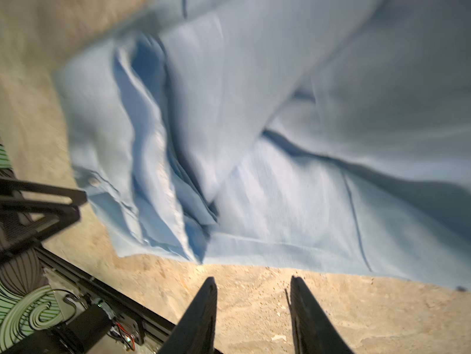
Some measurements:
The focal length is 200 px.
(1) How much space is there between your fingertips and the blue cloth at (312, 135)?
Solution: Roughly 10.3 cm.
